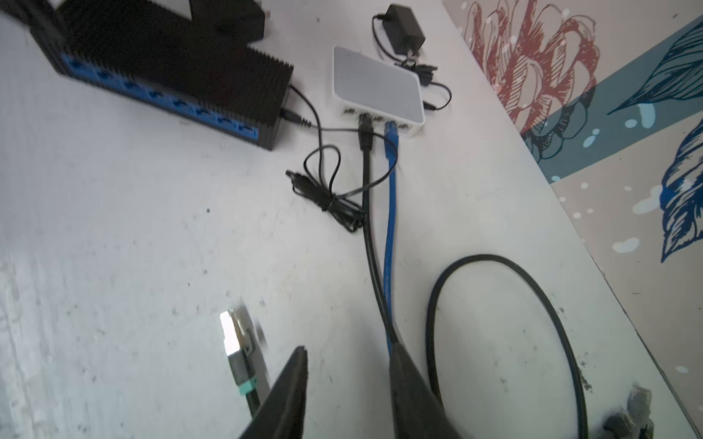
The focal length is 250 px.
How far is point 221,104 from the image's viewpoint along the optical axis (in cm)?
17.3

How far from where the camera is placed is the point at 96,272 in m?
0.139

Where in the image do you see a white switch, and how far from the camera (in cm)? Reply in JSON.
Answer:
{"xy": [376, 87], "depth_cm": 24.8}

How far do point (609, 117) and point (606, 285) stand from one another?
0.684 feet

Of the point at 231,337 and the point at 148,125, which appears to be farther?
the point at 148,125

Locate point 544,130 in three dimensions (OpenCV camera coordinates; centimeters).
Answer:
(30.0, -12.4, 38.1)

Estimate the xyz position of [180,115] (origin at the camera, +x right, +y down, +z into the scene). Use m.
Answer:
(-0.128, -0.071, 0.185)

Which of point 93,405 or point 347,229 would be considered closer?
point 93,405

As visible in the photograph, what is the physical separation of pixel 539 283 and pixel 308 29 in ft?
1.214

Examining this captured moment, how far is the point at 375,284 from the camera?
0.643ft

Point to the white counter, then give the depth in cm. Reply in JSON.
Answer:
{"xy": [114, 228], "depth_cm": 14.8}

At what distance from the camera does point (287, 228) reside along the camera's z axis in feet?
0.620

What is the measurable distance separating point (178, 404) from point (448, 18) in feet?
1.789

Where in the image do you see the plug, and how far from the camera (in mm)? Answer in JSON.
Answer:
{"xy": [233, 334], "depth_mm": 149}

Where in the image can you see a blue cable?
[391, 182]

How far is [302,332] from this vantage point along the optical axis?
0.555 feet

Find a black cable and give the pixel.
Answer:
(366, 179)

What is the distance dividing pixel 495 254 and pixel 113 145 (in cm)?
33.5

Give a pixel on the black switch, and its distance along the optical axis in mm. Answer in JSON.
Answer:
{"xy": [171, 76], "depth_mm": 166}

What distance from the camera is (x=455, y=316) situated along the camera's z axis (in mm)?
222

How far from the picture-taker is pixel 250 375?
0.141m

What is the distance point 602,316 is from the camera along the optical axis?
0.994 ft
